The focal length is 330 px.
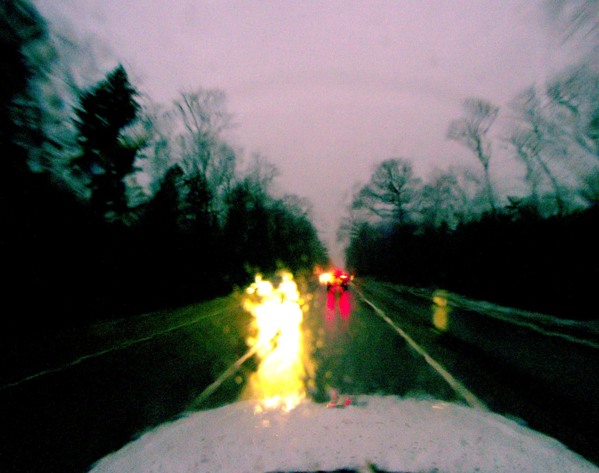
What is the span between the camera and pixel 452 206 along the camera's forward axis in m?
22.7

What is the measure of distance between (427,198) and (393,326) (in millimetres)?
19629

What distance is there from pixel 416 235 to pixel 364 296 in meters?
27.0

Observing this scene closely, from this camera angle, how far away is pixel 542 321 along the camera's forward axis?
383 inches

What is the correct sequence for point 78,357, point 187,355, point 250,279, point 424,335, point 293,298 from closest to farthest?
point 187,355, point 78,357, point 424,335, point 293,298, point 250,279

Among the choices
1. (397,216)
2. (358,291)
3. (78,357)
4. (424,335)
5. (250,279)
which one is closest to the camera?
(78,357)

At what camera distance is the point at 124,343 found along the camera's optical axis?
8.16 m

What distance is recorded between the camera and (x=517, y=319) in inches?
386

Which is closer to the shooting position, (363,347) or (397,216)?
(363,347)

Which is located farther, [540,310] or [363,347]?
[540,310]

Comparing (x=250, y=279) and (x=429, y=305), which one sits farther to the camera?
(x=250, y=279)

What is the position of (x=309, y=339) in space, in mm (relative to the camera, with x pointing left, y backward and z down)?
(-259, -7465, 2365)

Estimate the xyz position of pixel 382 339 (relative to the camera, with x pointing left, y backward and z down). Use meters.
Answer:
(-1.86, -7.05, 2.26)

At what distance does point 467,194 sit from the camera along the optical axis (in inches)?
865

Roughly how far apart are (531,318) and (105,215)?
737 inches

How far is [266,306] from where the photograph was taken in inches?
839

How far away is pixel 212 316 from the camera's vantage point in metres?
13.6

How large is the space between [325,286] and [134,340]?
18384 millimetres

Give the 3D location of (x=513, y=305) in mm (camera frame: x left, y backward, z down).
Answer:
(-10237, -14610, 3222)

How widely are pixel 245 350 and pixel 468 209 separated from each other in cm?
2304

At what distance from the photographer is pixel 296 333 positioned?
8.13 meters

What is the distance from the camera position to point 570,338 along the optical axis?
707 cm

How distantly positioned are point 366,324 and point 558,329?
5418mm
